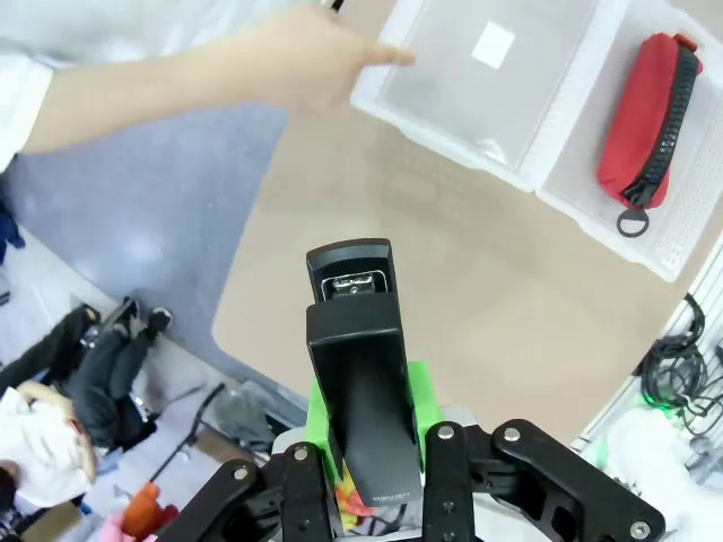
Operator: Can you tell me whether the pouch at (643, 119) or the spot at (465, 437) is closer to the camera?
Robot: The spot at (465, 437)
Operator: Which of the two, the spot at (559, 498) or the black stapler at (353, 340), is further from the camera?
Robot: The black stapler at (353, 340)
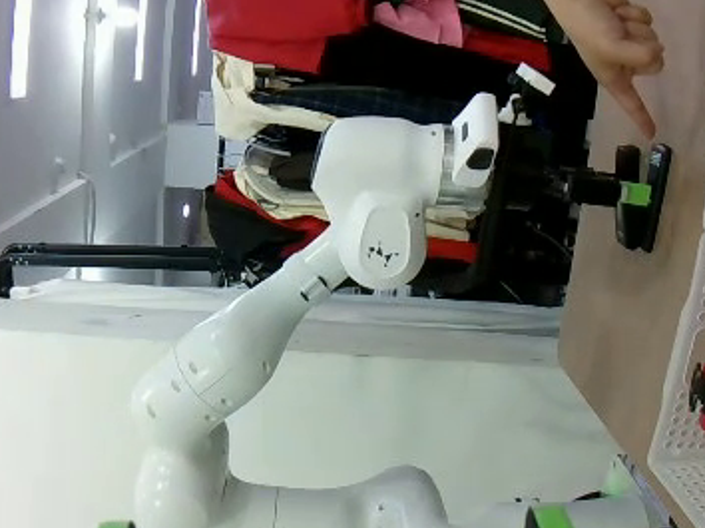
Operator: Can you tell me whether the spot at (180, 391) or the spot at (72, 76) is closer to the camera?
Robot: The spot at (180, 391)
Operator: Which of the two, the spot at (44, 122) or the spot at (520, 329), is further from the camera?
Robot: The spot at (44, 122)
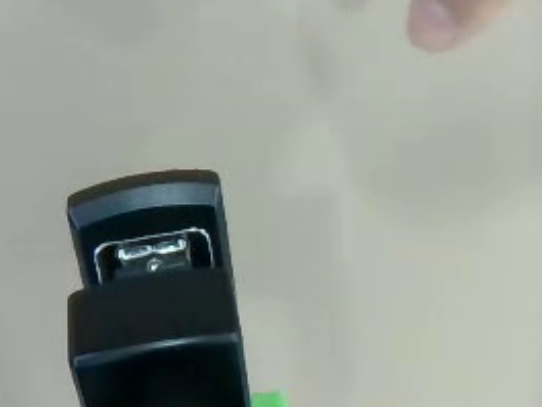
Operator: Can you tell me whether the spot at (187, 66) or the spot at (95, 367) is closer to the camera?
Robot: The spot at (95, 367)
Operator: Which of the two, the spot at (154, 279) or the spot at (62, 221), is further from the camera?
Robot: The spot at (62, 221)
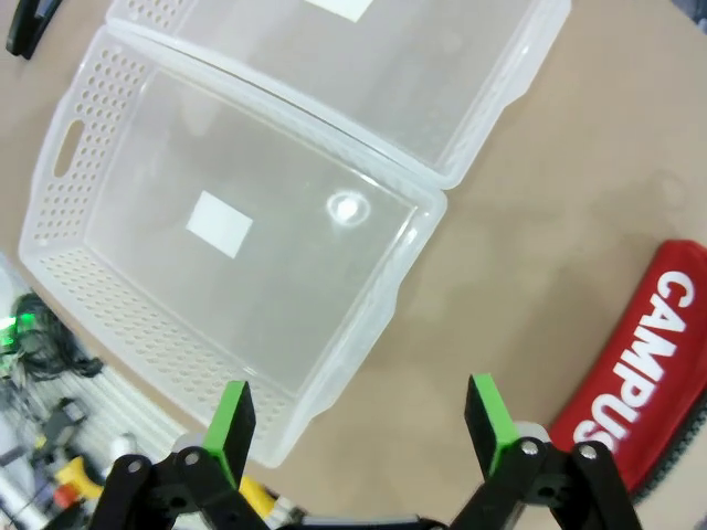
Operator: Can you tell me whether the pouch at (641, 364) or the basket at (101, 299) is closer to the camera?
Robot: The pouch
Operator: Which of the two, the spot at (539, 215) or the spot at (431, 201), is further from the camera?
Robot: The spot at (539, 215)
